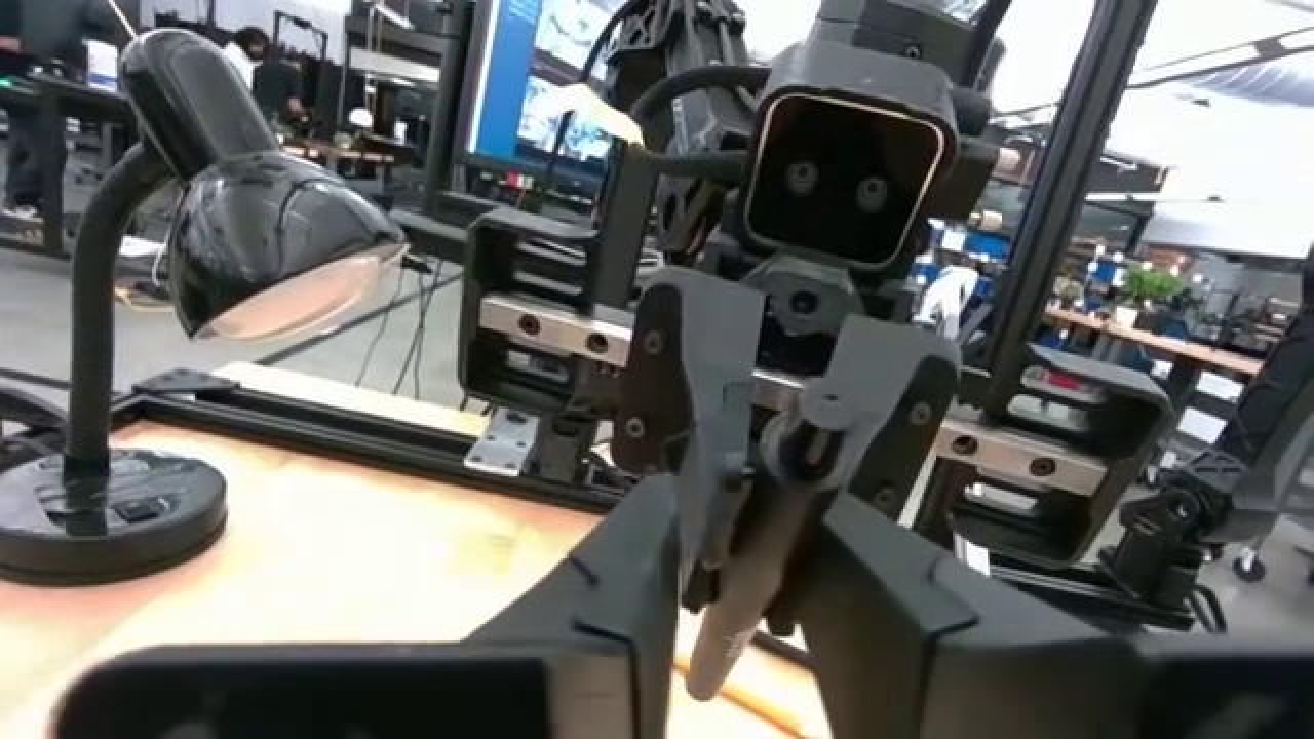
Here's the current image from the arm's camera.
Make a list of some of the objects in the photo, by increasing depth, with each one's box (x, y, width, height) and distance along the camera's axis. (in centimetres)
1. black desk lamp: [0, 29, 404, 556]; 35.0 cm
2. monitor screen: [464, 0, 160, 185]; 117.2 cm
3. monitor screen: [84, 39, 35, 51]; 340.1 cm
4. green potted plant: [1146, 271, 39, 35]; 441.0 cm
5. green potted plant: [1113, 269, 39, 59]; 452.1 cm

